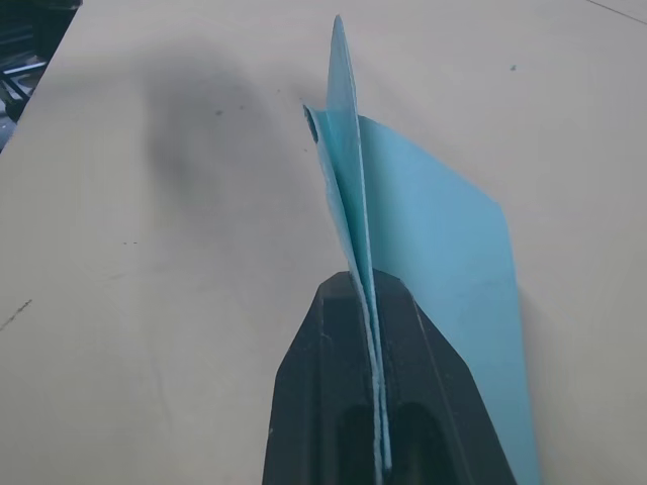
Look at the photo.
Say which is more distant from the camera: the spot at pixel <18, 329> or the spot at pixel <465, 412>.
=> The spot at pixel <18, 329>
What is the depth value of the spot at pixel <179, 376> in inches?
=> Approximately 5.1 in
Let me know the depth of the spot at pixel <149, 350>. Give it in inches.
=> Approximately 5.4 in
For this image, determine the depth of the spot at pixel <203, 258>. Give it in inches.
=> Approximately 6.3 in
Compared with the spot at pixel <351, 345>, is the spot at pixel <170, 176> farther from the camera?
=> Yes
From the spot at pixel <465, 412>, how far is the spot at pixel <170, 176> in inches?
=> Approximately 7.1 in
